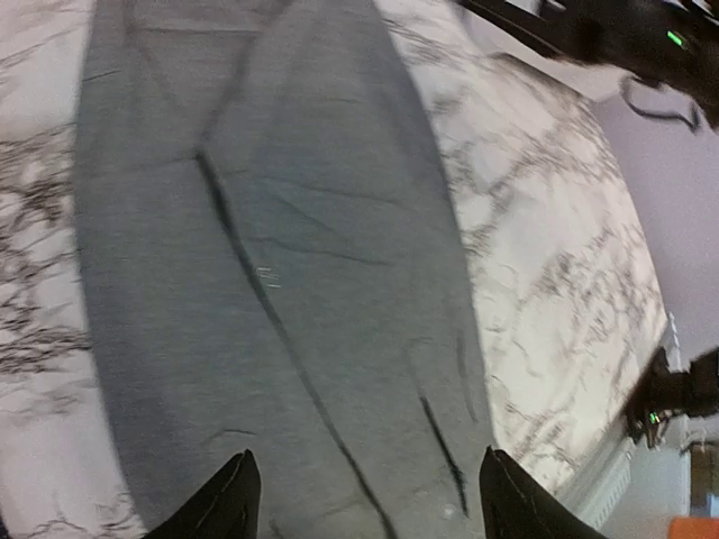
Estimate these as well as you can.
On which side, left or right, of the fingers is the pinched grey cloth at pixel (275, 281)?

Left

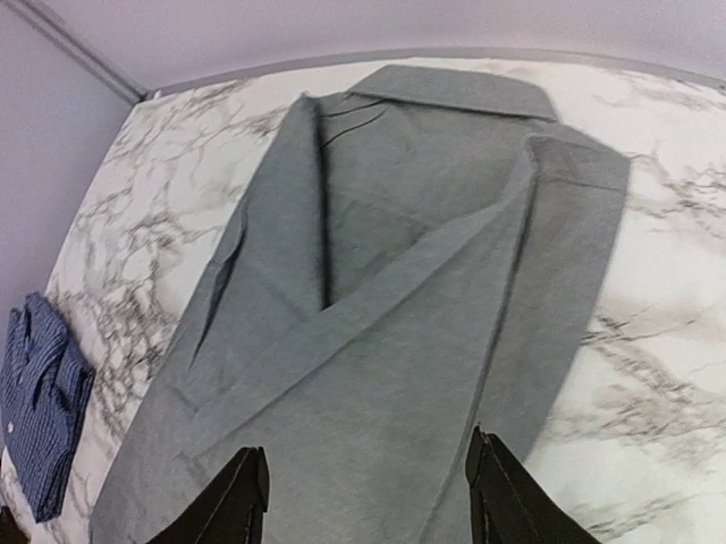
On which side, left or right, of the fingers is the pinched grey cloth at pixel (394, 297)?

Right

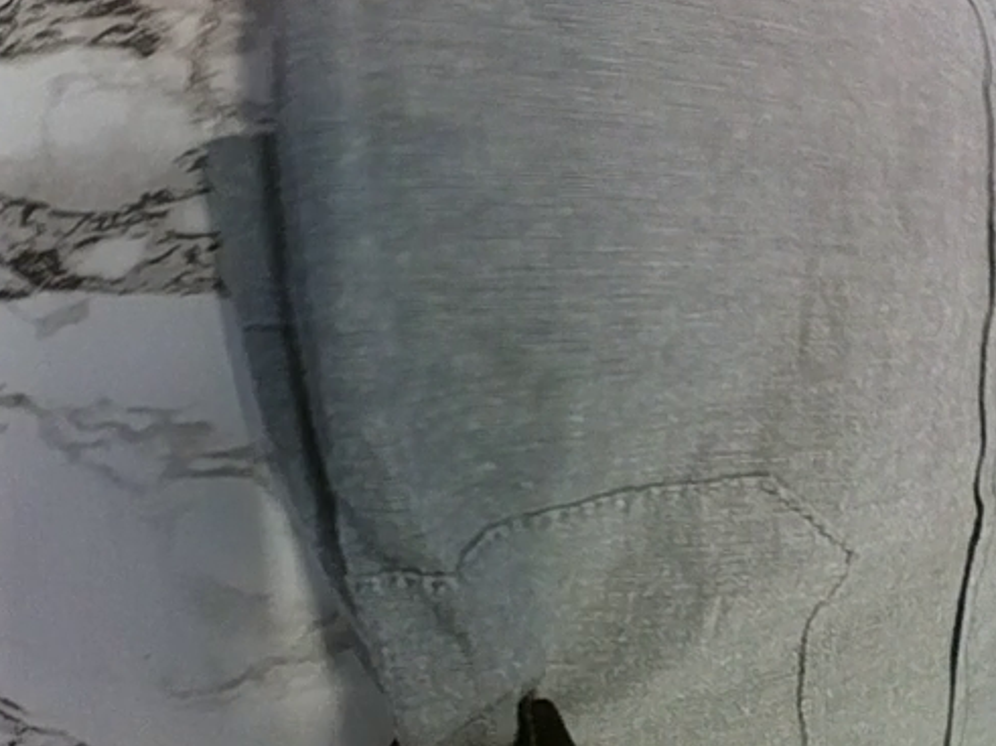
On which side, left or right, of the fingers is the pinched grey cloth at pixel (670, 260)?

Right

